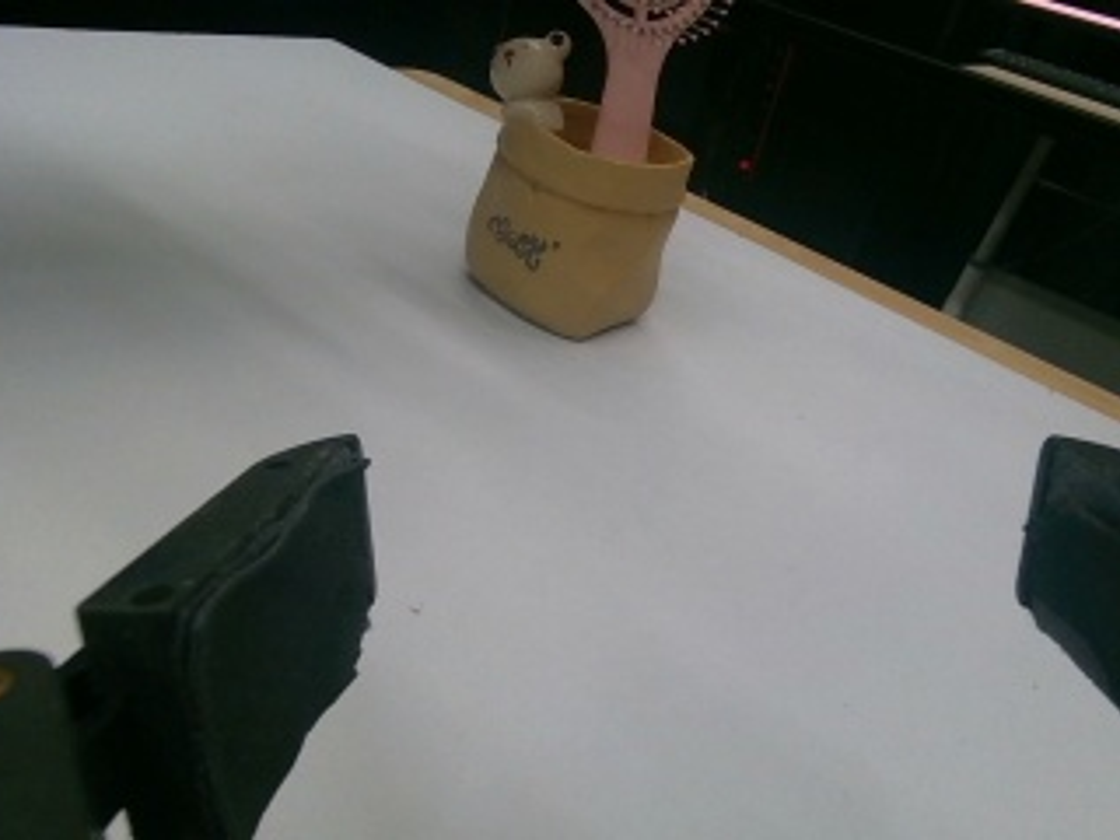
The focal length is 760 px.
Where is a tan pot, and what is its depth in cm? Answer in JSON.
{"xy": [575, 211], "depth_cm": 28.6}
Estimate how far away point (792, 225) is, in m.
1.840
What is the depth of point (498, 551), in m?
0.210
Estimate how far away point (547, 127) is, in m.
0.293
